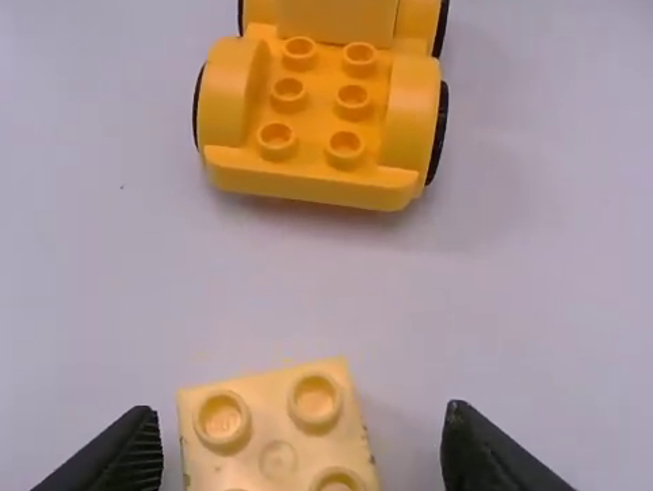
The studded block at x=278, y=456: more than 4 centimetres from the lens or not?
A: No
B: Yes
B
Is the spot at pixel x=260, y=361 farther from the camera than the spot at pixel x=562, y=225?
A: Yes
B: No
B
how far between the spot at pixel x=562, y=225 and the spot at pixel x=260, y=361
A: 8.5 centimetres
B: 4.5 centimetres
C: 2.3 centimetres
A
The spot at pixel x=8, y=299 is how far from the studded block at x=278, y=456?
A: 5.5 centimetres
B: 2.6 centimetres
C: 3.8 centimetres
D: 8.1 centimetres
D
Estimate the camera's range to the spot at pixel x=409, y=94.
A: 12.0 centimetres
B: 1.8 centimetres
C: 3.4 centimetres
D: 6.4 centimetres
A
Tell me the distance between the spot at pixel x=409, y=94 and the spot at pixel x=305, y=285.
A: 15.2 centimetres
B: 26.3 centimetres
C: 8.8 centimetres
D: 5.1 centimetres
D
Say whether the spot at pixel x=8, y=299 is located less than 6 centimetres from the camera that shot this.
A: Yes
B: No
B
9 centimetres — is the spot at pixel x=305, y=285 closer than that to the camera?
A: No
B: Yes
A
